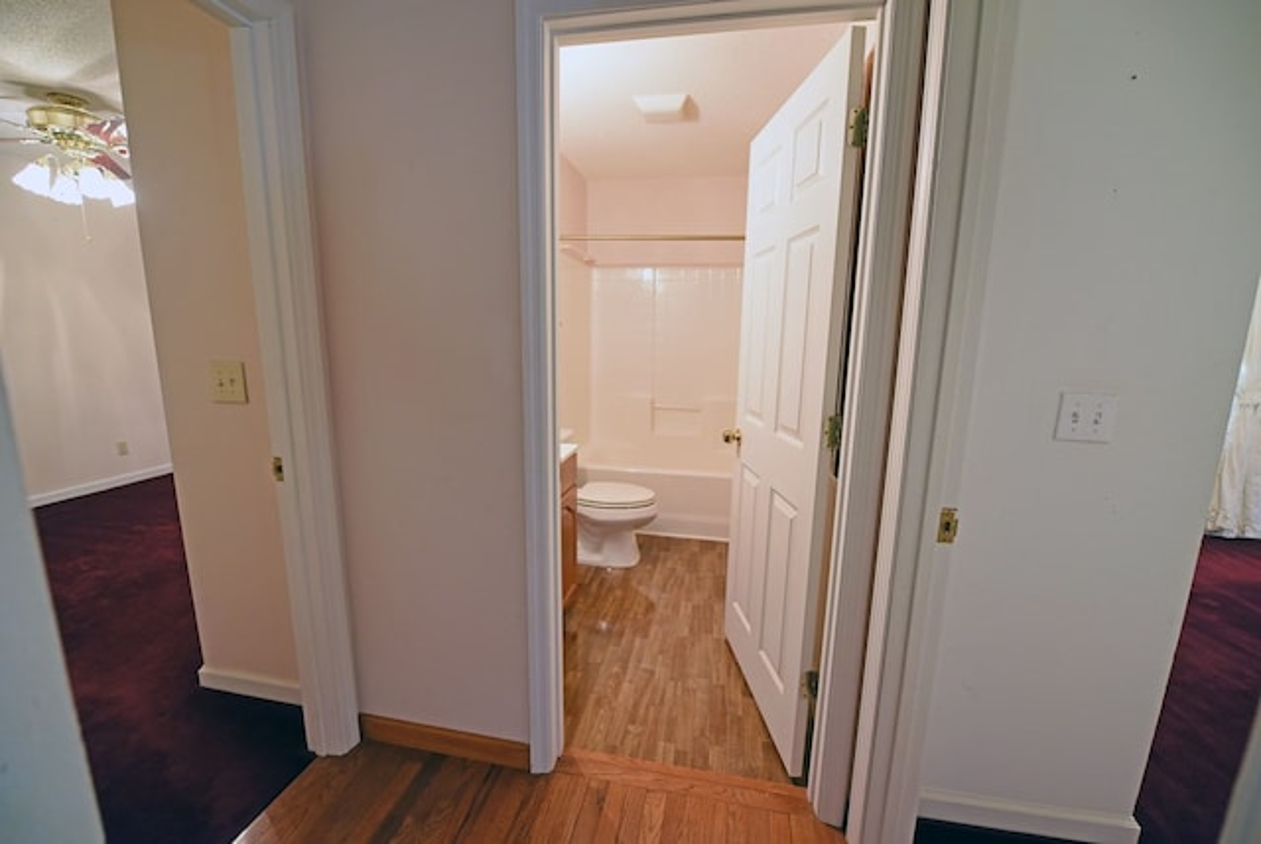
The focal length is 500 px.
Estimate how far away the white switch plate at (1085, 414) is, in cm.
111.2
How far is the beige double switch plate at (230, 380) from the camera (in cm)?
149.0
